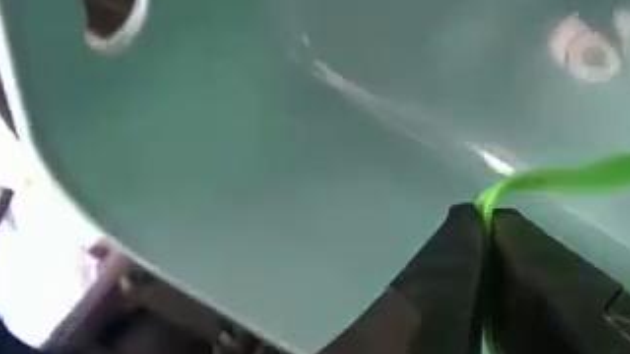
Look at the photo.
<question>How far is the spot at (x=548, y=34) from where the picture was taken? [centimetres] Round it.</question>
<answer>12 centimetres</answer>
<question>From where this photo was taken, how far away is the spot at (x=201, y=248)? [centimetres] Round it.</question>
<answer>14 centimetres</answer>
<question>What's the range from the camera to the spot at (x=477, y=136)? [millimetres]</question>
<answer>155 millimetres</answer>
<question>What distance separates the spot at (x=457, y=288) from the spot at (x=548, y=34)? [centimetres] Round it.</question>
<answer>7 centimetres</answer>
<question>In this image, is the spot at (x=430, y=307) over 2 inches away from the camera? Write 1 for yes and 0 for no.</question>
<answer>1</answer>
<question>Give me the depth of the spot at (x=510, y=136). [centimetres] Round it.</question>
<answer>15 centimetres</answer>
